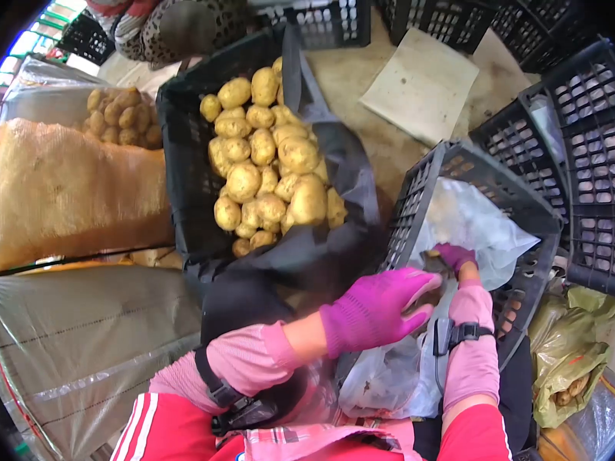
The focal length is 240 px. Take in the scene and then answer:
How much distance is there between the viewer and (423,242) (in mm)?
457

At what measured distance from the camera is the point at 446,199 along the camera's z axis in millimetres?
436

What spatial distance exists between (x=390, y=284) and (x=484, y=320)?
23.7 centimetres

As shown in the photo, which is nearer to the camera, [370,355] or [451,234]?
[370,355]

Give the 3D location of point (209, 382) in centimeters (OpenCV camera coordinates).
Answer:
(-12.0, 17.9, 22.2)

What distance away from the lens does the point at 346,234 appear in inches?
13.33

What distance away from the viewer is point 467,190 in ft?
1.36

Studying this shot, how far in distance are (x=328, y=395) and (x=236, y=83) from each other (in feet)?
2.43

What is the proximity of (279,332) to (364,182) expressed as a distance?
23.0 cm

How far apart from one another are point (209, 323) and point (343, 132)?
0.35 m

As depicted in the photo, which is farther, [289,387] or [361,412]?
[289,387]

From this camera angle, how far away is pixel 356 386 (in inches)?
13.43

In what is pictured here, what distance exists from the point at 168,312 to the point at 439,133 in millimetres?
780

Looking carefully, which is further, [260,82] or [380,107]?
[380,107]

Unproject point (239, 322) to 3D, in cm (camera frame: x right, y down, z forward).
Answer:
(-8.9, 11.7, 28.0)

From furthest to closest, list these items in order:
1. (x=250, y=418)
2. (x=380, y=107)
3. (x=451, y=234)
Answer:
(x=380, y=107), (x=451, y=234), (x=250, y=418)

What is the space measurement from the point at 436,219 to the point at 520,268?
0.25m

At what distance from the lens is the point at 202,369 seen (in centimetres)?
23.2

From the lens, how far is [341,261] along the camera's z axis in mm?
354

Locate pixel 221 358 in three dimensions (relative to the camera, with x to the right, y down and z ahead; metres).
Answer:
(-0.102, 0.148, 0.234)

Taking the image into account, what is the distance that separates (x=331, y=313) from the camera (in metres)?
0.25

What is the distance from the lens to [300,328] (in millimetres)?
246

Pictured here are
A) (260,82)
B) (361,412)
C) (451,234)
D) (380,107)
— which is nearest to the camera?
(361,412)
